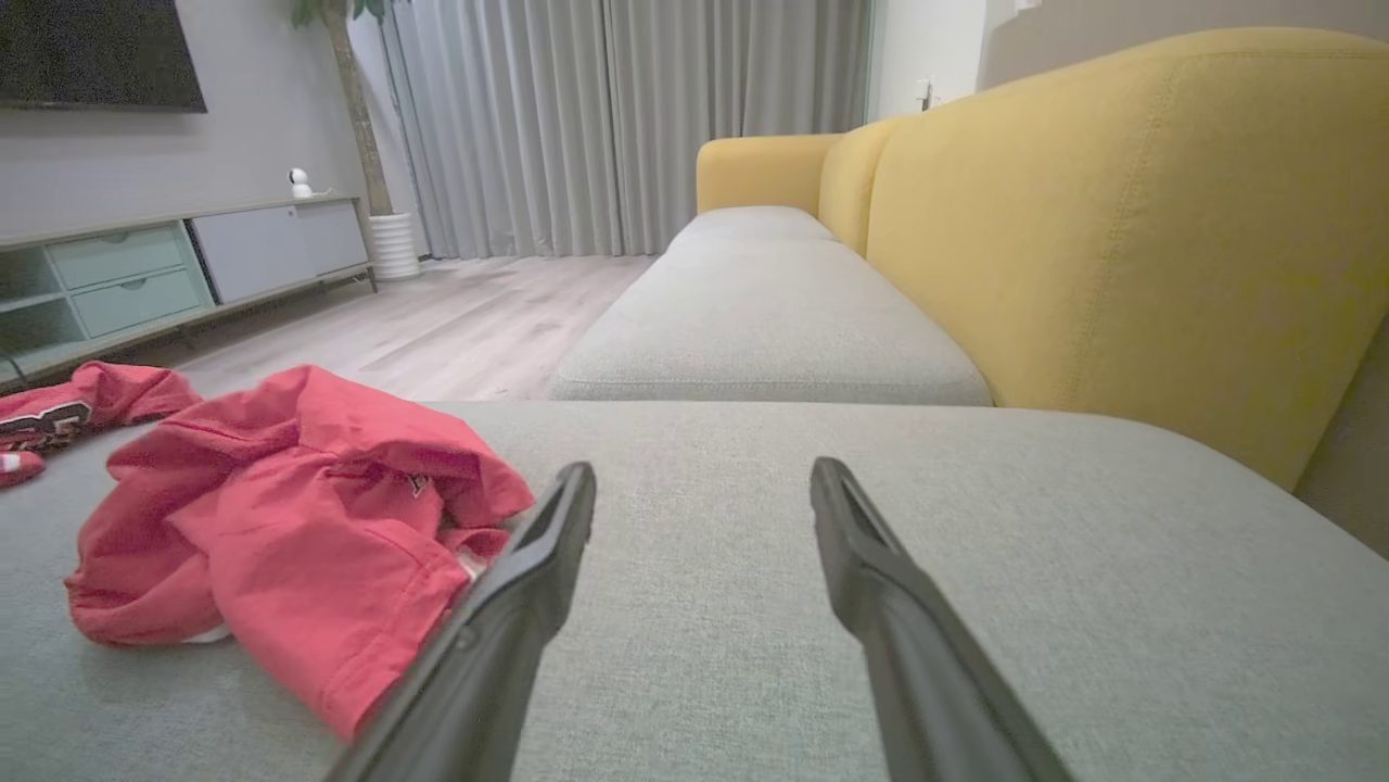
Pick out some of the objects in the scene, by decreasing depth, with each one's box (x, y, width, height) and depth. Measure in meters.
- gray curtain: [385, 0, 486, 257], 3.495 m
- white plant pot: [369, 213, 52, 67], 3.123 m
- potted tree: [291, 0, 129, 279], 3.114 m
- yellow gray sofa: [552, 28, 837, 462], 0.461 m
- yellow gray sofa: [0, 108, 1389, 674], 0.240 m
- red shirt: [66, 366, 468, 374], 0.221 m

